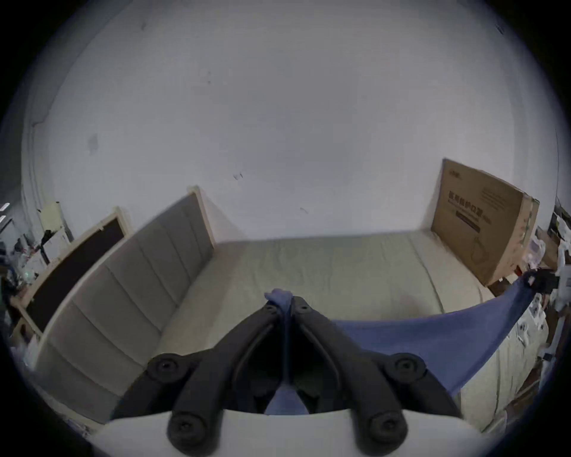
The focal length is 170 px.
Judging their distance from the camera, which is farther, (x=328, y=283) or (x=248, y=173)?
(x=248, y=173)

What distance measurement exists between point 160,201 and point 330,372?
1.25m

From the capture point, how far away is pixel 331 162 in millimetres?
794

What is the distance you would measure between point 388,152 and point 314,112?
44.0 centimetres

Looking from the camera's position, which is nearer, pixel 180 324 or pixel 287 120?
pixel 180 324

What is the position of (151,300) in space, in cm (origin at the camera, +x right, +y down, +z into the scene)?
(-49.3, 26.2, 45.6)

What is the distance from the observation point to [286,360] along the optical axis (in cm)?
8.4

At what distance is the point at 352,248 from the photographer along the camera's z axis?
33.33 inches

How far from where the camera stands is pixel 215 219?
0.98m

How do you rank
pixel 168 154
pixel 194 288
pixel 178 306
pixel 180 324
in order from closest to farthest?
pixel 180 324, pixel 178 306, pixel 194 288, pixel 168 154

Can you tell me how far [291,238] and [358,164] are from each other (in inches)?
21.94

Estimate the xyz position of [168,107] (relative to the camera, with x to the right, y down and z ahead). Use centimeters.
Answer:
(-66.4, -69.2, 64.0)

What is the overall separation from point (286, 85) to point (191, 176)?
0.70 m

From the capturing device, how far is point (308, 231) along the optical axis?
3.246 ft

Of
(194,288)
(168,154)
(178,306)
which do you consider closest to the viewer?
(178,306)

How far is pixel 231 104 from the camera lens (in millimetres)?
663

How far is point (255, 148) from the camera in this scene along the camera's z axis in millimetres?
778

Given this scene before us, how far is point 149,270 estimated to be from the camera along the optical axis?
477 millimetres

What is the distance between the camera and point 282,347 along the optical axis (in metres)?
0.09

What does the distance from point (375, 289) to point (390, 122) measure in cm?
82.2

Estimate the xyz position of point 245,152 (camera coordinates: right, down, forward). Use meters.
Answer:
(-0.204, -0.391, 0.787)

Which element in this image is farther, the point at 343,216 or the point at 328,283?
the point at 343,216

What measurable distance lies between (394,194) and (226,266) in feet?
3.36
